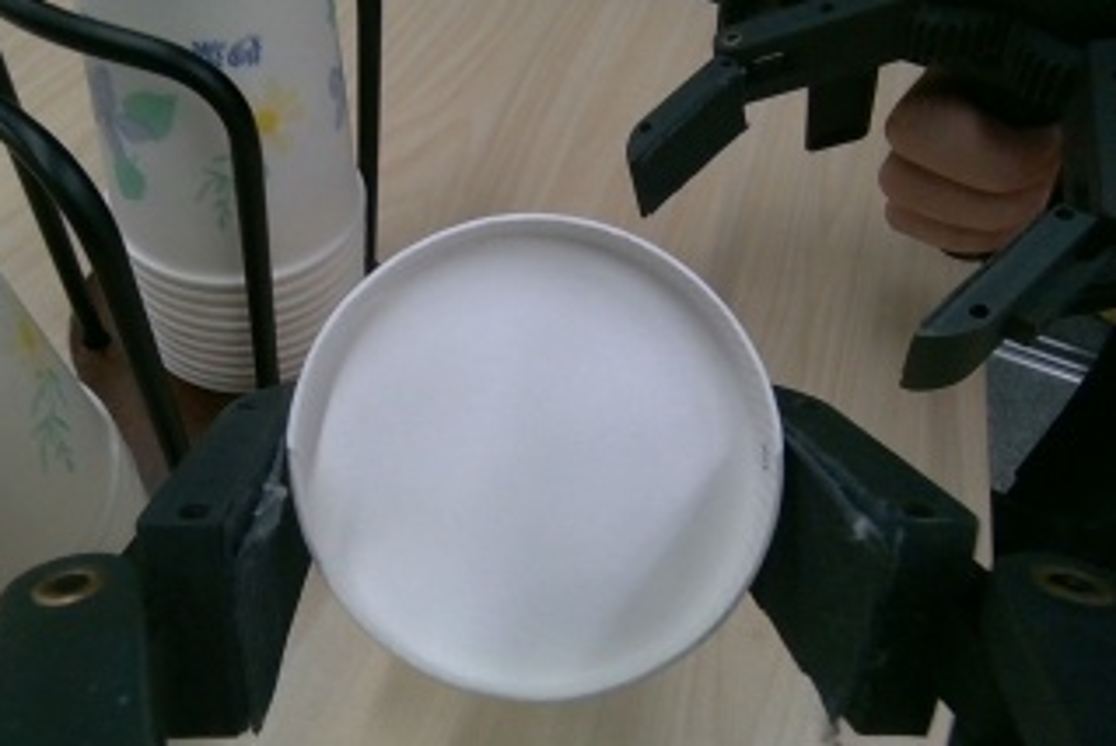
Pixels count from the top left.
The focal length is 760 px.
1. Judging by the image, how wide do you think the white paper cup at pixel x=537, y=432 is, in cm?
About 5.3 centimetres.
